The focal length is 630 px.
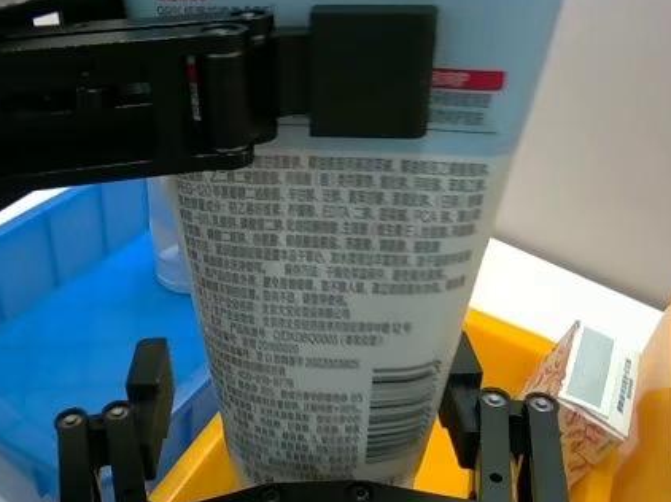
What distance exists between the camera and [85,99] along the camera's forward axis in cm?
7.2

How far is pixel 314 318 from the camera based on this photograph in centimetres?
10.6

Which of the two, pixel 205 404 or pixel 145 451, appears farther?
pixel 205 404

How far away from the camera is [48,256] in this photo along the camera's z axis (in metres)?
0.40

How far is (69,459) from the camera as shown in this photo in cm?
13.6

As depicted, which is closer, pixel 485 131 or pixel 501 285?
pixel 485 131

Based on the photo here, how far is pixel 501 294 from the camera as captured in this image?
1.622 feet

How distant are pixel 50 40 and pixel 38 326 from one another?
37.2 cm

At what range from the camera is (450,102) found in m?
0.08

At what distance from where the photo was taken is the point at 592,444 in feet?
0.96

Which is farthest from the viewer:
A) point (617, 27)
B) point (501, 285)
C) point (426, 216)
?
point (501, 285)

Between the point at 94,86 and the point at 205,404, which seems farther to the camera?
the point at 205,404

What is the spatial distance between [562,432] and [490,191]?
0.781 ft

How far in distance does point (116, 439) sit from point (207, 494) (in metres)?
0.16

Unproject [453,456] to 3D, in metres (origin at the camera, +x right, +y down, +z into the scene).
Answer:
(0.069, 0.122, 0.368)

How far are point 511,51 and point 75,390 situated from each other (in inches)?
13.92

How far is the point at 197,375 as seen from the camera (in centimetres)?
30.6

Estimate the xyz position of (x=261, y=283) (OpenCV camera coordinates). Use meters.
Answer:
(-0.012, 0.005, 0.102)

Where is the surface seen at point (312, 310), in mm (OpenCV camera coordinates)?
(-4, 10, 105)

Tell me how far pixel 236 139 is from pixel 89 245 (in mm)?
393

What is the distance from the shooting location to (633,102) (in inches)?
17.70

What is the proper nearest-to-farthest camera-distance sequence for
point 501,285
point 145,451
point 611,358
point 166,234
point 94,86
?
point 94,86
point 145,451
point 611,358
point 166,234
point 501,285

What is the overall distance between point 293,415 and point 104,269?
35.9 cm
